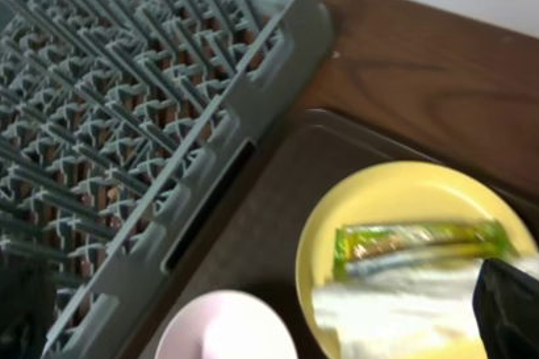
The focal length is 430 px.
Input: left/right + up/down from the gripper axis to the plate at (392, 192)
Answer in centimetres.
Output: right by 11.9 centimeters, down by 13.4 centimeters
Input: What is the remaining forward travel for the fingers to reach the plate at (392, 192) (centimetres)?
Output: approximately 26.2 centimeters
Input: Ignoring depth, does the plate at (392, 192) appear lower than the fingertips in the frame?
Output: no
